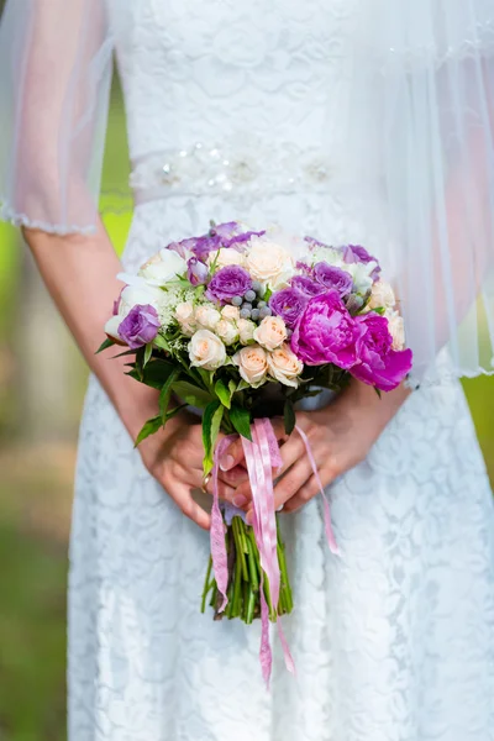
Q: Not the length, the width: how wide is the beaded belt?
A: 0.05 m
Q: Not the length, the width: how wide is the bridal bouquet?
A: 0.28 m
Q: Need to know how long the bridal bouquet is before moving on.
A: 0.41 m
